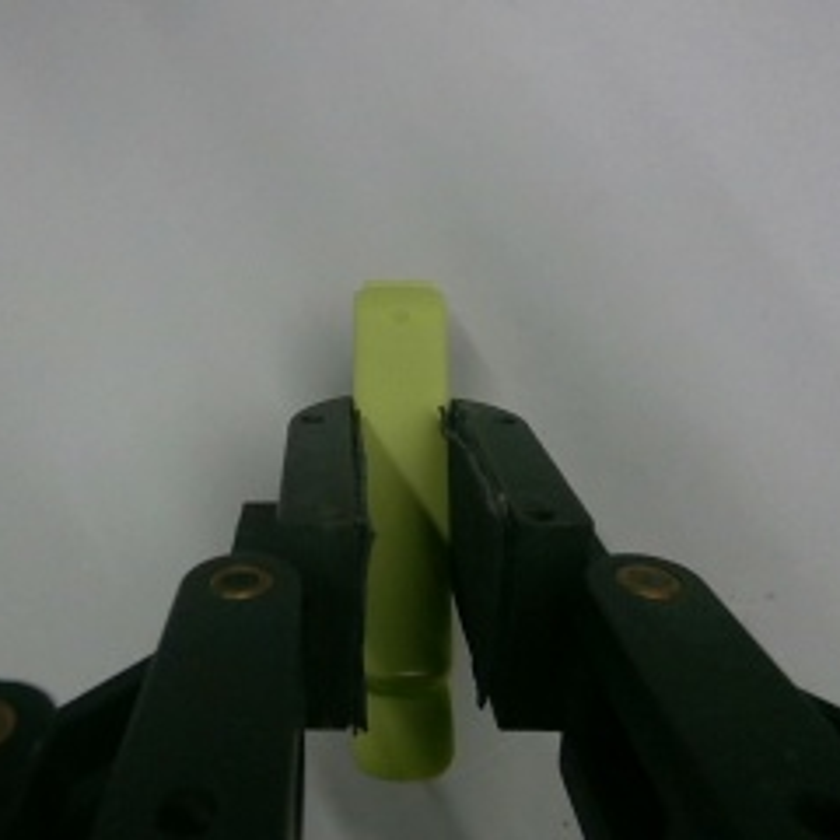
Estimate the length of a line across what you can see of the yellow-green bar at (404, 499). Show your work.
Actual span ≈ 6.4 cm
Opposite edges: (404, 281), (404, 778)
Span in the image = 778 − 281 = 497 px
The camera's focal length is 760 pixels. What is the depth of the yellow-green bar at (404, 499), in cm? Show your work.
Depth = focal length × actual span / span in the image = 760 × 6.4 / 497 = 9.8 cm
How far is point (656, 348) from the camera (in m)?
0.126
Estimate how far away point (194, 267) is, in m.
0.132
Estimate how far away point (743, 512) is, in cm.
11.9
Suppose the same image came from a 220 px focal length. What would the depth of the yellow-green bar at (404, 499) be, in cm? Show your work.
Depth = focal length × actual span / span in the image = 220 × 6.4 / 497 = 2.8 cm
